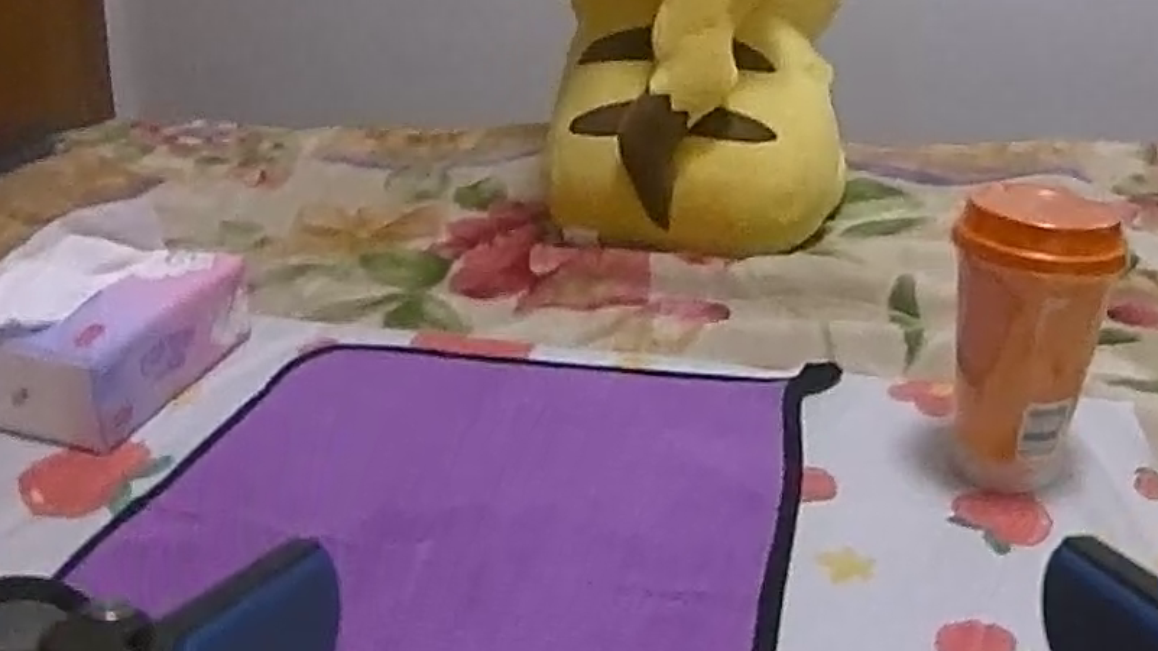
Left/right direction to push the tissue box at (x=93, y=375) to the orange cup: right.
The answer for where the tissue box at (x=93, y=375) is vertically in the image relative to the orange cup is down.
